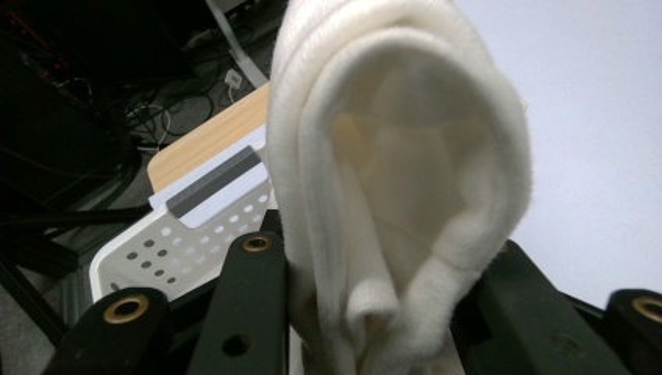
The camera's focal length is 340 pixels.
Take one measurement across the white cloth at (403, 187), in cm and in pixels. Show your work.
Actual span ~ 4.5 cm
Opposite edges: (275, 187), (528, 187)
Span in the image = 528 - 275 = 253 px
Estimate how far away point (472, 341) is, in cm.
7.0
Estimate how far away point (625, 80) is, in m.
0.30
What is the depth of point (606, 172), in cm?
25.9
